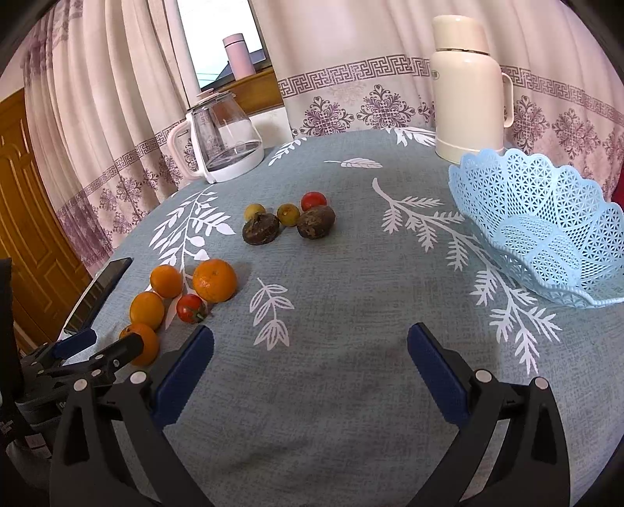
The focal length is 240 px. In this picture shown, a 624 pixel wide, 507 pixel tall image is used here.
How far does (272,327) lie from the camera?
173mm

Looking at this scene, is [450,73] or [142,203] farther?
[142,203]

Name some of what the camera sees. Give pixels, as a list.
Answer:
- pale blue lattice plastic basket (546, 218)

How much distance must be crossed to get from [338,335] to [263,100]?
0.667 m

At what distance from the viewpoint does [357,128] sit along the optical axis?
0.546 metres

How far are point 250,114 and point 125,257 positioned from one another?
0.526m

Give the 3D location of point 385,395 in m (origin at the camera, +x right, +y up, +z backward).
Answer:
(0.043, -0.078, -0.115)

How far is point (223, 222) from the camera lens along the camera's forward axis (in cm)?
32.0

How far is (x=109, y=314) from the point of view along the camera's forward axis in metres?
0.229

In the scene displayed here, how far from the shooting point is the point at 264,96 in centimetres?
56.2

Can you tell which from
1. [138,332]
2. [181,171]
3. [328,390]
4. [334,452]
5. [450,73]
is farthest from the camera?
[181,171]

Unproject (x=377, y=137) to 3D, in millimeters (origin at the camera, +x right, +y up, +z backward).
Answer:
(137, 243, -434)

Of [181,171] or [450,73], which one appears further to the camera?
[181,171]

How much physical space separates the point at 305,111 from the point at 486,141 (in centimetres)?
42.3

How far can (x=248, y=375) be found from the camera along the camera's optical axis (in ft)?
0.479

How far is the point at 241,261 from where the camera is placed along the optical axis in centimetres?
24.7

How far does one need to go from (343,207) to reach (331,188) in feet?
0.167

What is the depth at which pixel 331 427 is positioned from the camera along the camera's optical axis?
0.356 feet
